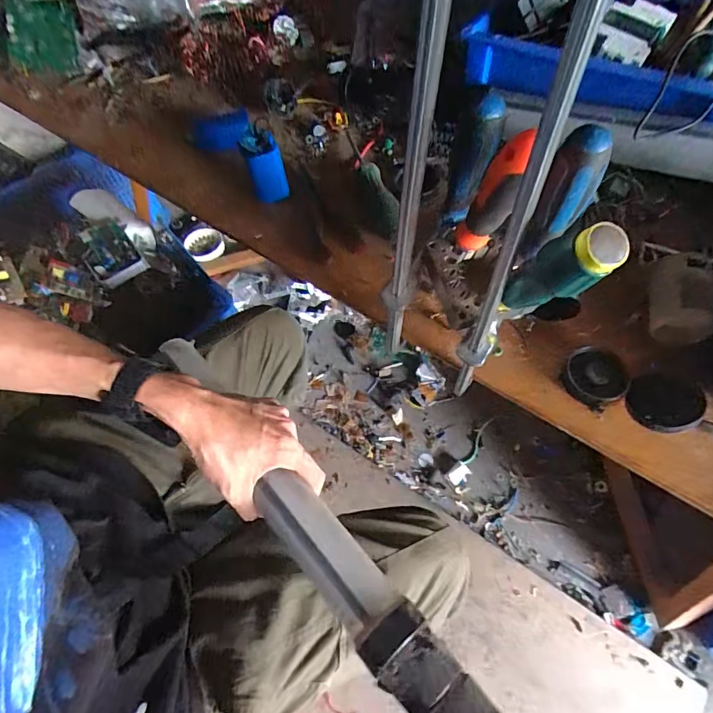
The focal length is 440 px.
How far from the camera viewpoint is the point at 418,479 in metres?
1.07

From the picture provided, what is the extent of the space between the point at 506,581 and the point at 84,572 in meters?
0.85

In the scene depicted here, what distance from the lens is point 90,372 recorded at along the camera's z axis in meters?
0.37

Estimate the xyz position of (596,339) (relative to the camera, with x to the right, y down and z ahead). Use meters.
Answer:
(0.220, -0.016, 0.400)

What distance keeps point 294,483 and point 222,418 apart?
0.09 m

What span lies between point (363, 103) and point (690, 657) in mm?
1193

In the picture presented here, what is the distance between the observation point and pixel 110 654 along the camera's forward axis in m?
0.35

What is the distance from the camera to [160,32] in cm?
66.3

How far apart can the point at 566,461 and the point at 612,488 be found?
4.49 inches

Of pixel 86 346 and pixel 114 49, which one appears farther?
pixel 114 49

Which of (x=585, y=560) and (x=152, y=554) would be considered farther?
(x=585, y=560)

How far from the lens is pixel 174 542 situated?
1.589ft

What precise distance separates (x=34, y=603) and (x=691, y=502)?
1.617 feet

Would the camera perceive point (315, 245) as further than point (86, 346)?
Yes

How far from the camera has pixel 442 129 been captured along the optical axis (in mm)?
485

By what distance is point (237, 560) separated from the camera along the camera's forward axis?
500 millimetres

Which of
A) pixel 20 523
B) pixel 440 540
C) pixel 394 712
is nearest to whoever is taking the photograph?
pixel 20 523

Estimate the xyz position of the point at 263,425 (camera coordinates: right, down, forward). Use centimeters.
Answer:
(-8.4, 6.2, 39.0)

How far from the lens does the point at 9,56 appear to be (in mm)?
664

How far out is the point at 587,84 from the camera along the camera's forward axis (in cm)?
46.2

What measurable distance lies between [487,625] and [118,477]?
81.4 cm

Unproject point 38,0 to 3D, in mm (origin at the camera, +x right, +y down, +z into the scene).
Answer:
(-484, -542, 663)

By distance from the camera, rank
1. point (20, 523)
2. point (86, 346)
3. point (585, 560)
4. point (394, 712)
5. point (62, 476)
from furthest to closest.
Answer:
1. point (585, 560)
2. point (394, 712)
3. point (62, 476)
4. point (86, 346)
5. point (20, 523)
